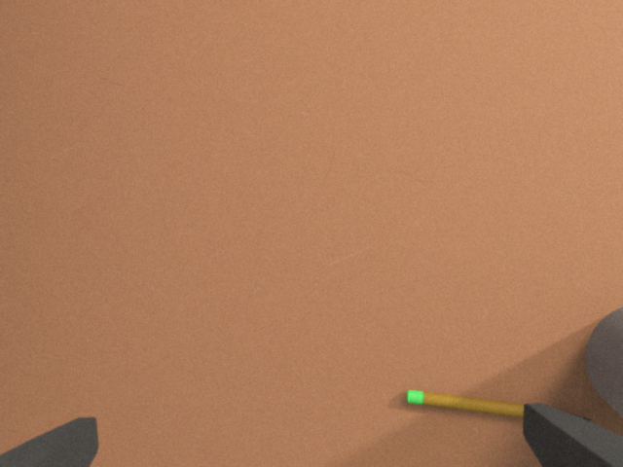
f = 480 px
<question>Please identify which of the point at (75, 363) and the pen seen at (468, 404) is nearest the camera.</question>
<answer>pen seen at (468, 404)</answer>
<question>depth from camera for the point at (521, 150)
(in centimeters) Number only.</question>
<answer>29.1</answer>
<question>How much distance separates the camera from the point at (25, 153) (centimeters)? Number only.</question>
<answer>39.1</answer>
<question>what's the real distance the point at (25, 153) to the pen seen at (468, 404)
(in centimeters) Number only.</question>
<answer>37.9</answer>
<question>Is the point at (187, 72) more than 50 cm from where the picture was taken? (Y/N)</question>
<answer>N</answer>
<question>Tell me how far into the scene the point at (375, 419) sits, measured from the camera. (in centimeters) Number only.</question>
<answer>31.3</answer>
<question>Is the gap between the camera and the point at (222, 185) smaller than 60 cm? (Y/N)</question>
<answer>Y</answer>
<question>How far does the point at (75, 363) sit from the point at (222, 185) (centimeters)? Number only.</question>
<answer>18.3</answer>
